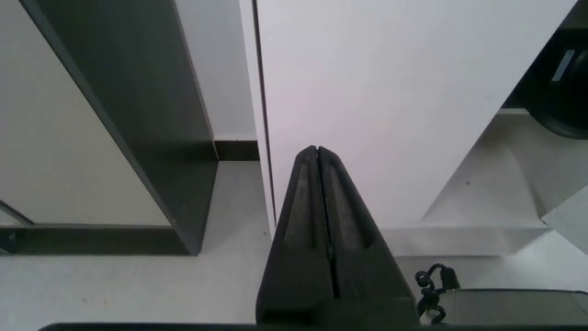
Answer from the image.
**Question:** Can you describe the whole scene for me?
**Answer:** A dark, tapered gripper reaches up from the bottom of the view toward a large white panel. To the left is a pale panel with a dark frame, and at the right edge there is a round black object above a white surface. The floor is pale grey, and a grey object with a dark, curled piece at its end sits near the bottom right.

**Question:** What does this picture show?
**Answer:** It shows a robot's-eye view of a dark gripper in front of white and dark-framed furniture-like panels on a pale floor.

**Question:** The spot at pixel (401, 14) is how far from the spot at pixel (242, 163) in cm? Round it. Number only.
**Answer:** 63

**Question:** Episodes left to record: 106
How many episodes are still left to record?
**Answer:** There are 106 episodes left to record.

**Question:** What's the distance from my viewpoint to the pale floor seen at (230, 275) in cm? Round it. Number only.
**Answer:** 64

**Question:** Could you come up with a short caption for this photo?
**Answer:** A dark gripper points toward pale panels and a light floor.

